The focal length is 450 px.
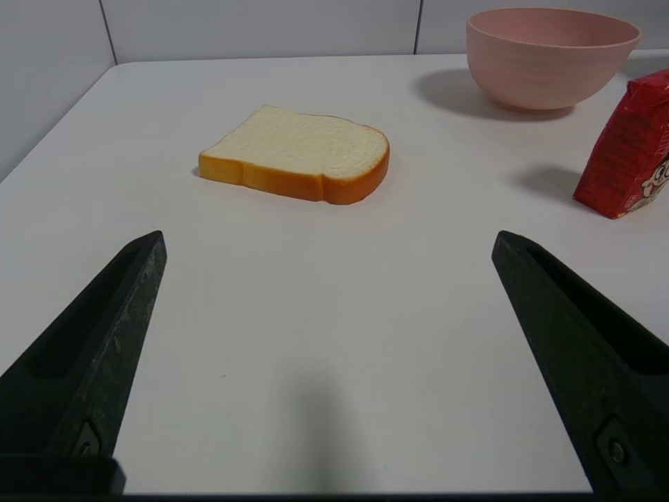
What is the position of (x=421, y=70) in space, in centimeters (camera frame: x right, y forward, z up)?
(11.0, 59.0, 23.3)

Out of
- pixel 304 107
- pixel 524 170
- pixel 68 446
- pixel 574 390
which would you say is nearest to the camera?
pixel 68 446

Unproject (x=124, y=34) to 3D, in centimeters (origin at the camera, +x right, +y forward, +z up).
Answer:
(-29.5, 59.9, 30.4)

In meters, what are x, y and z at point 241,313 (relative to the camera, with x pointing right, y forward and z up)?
(-0.057, 0.270, -0.038)

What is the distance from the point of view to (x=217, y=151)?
1.219ft

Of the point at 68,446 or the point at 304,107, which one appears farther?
the point at 304,107

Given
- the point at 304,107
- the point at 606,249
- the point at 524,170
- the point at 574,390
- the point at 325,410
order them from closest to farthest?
the point at 574,390
the point at 325,410
the point at 606,249
the point at 524,170
the point at 304,107

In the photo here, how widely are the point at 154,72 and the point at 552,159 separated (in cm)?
49.3

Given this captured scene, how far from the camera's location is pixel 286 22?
1.997ft

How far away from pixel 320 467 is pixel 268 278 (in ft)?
0.408

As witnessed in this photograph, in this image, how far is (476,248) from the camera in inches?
12.72

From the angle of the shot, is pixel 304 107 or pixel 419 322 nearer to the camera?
pixel 419 322

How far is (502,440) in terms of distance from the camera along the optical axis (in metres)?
0.223

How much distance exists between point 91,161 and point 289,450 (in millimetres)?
332

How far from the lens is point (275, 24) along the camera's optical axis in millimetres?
609

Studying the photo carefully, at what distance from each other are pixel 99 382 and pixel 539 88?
18.38 inches

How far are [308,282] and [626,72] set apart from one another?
1.787 ft

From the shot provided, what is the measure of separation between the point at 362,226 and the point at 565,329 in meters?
0.238

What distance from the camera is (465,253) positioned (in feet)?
1.046

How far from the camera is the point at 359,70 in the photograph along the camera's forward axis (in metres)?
0.590

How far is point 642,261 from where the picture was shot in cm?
31.8

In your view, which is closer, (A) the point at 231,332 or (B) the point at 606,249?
(A) the point at 231,332

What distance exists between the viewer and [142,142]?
0.429 m
